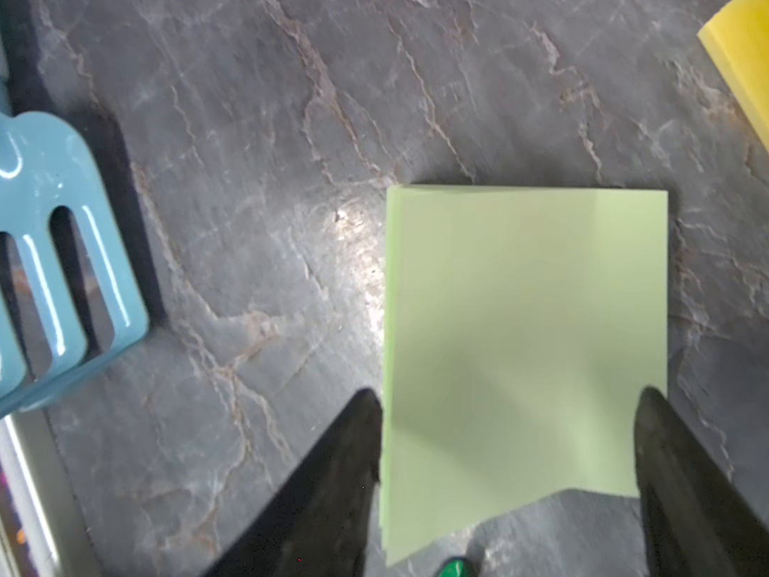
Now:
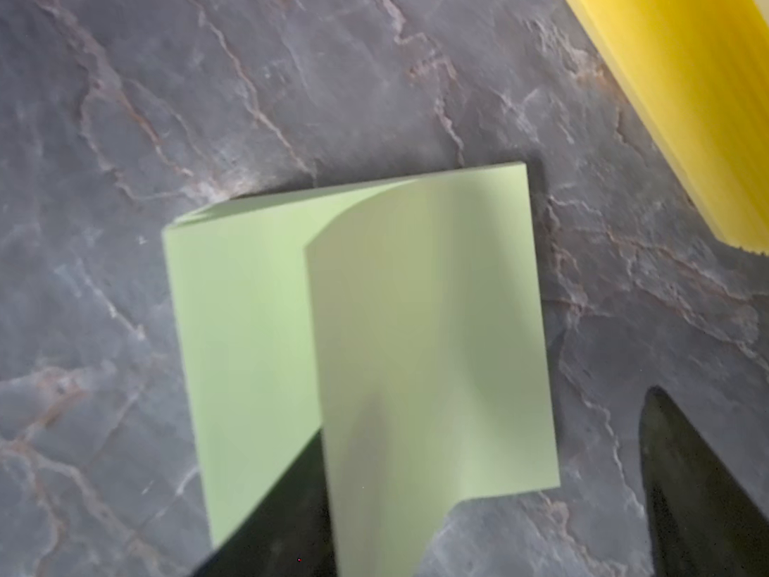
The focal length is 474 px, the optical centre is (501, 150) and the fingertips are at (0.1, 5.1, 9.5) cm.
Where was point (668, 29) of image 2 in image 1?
out of view
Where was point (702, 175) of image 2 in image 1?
out of view
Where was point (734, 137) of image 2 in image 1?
out of view
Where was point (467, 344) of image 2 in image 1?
[595, 342]
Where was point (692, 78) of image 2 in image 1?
out of view
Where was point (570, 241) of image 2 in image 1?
[695, 262]
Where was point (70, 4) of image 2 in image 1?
[307, 32]
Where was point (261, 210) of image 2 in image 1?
[434, 201]
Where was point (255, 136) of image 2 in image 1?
[430, 142]
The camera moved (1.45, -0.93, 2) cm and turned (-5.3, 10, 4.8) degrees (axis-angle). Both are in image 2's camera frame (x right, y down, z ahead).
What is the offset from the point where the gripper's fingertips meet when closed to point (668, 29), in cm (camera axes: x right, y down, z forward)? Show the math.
In image 1: out of view, so can't triangulate
Depth ≈ 9.7 cm
Right of the camera ≈ 3.4 cm
Down from the camera ≈ -2.3 cm
Offset = (right, down, depth) - fingertips = (3.4, -2.3, 9.7) - (0.1, 5.1, 9.5) = (3.3, -7.4, 0.2) cm
Between the fingers? no
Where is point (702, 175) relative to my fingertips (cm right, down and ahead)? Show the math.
In image 1: out of view, so can't triangulate
Depth ≈ 11.3 cm
Right of the camera = (x - centre x) × depth / focal length = (702 - 501) × 11.3 / 474 = 4.8 cm
Down from the camera = (y - centre y) × depth / focal length = (175 - 150) × 11.3 / 474 = 0.6 cm
Offset = (right, down, depth) - fingertips = (4.8, 0.6, 11.3) - (0.1, 5.1, 9.5) = (4.7, -4.5, 1.8) cm
Between the fingers? no
